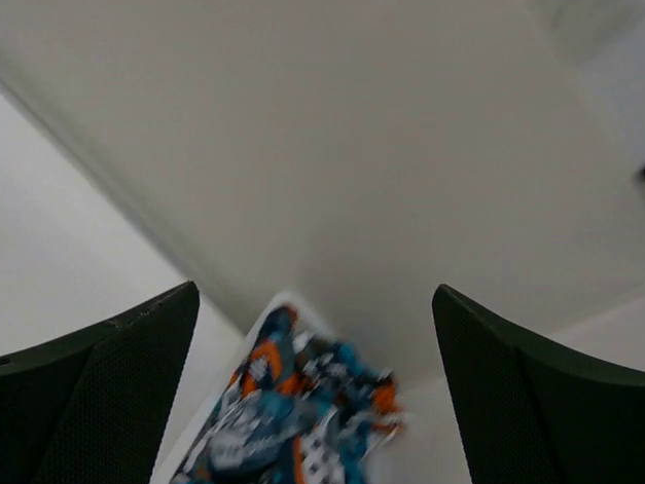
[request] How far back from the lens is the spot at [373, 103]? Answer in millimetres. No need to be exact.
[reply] 451 mm
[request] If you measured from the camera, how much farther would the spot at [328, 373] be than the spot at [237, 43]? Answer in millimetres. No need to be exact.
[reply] 135 mm
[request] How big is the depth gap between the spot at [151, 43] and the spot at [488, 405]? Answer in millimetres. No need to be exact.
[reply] 393 mm
